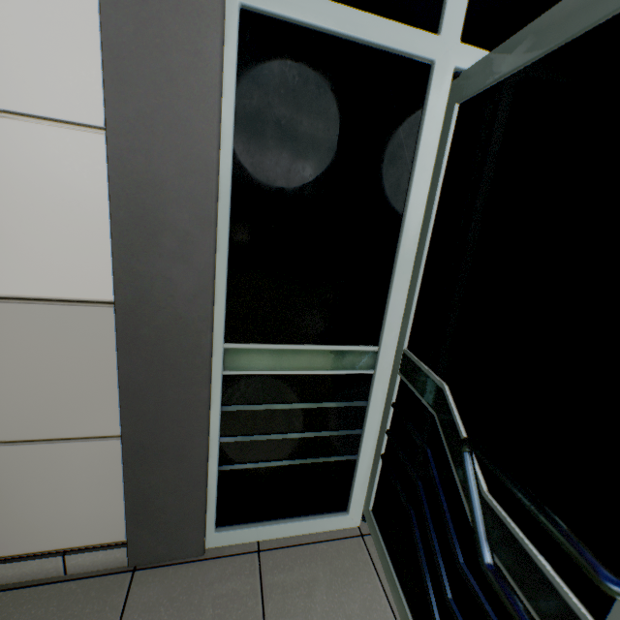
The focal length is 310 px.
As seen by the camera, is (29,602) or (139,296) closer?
(139,296)

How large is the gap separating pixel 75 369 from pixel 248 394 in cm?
59

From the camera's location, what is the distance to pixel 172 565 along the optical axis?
1.29m

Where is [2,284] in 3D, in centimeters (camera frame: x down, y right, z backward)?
(-8, -90, -91)

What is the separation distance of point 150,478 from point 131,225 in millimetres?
926

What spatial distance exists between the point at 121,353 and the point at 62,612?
98 cm

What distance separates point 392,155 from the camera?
1.10 metres

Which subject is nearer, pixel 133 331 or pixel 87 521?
pixel 133 331

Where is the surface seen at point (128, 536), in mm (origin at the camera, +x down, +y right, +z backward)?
(892, -716, -1223)

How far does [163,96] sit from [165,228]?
0.35 meters

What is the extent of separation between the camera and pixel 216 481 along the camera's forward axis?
4.22 ft

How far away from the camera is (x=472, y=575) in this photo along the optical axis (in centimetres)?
87

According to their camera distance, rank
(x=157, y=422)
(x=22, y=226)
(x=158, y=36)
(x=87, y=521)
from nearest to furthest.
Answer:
(x=158, y=36), (x=22, y=226), (x=157, y=422), (x=87, y=521)

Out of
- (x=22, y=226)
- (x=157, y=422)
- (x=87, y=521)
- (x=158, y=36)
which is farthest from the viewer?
(x=87, y=521)

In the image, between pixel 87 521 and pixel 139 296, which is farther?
pixel 87 521

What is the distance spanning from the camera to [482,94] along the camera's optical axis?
0.97 meters

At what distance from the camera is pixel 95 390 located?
1058 mm

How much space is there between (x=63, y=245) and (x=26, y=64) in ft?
1.48

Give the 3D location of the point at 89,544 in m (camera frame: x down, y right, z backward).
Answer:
(0.93, -0.87, -1.22)

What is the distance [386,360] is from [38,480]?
136 cm

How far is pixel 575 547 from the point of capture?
503 millimetres

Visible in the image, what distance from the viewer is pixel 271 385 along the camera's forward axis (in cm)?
125

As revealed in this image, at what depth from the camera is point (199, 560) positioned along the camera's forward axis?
52.0 inches
